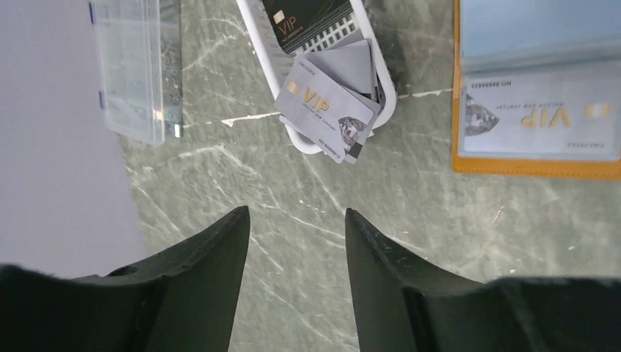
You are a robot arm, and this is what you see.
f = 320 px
Would moving the gripper 50 centimetres in its pointing direction leave it still before the white basket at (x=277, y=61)? Return JSON. -> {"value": false}
Checking alignment with the white basket: does the arm go left or right? Return JSON. -> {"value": "left"}
Along the gripper's axis, how far is the card holder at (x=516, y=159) ahead of the jaws? I need it in centimetres. Return JSON. -> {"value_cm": 7.5}
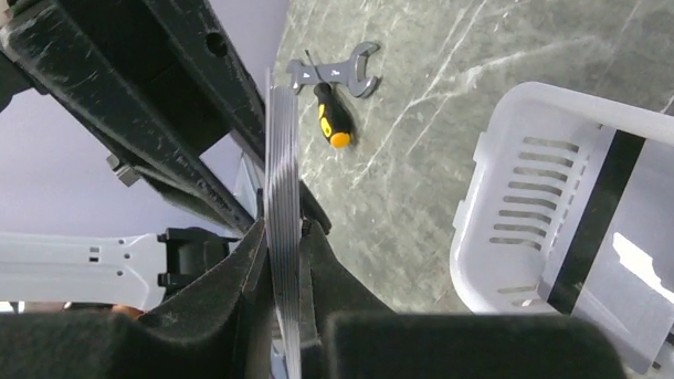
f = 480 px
Would moving the gripper 3 centimetres in its pointing direction leave it still before the grey-white credit card? Return JSON. -> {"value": false}
Checking alignment with the grey-white credit card: does the arm go left or right? Return JSON. -> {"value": "right"}
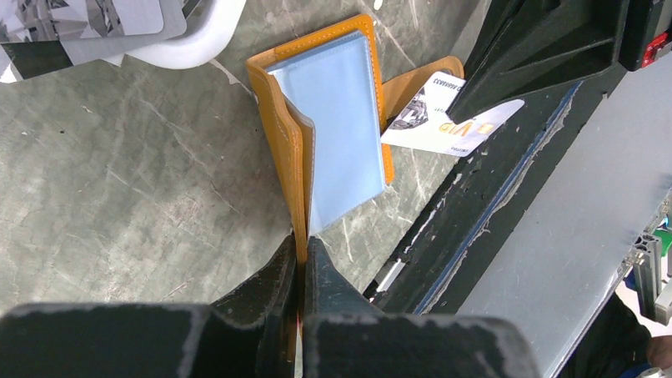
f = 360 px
Checking alignment with the grey-white credit card at (x=16, y=62): does the arm go left or right? Return JSON. -> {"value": "left"}
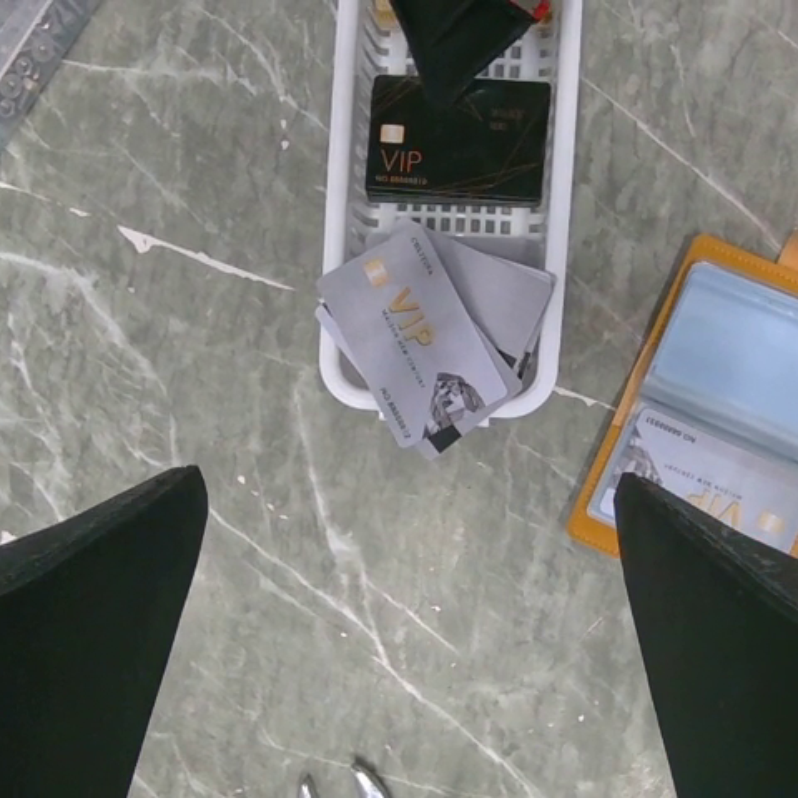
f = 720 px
Checking alignment with the card holder at (x=763, y=353): does the arm go left or right? Return JSON. -> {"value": "right"}
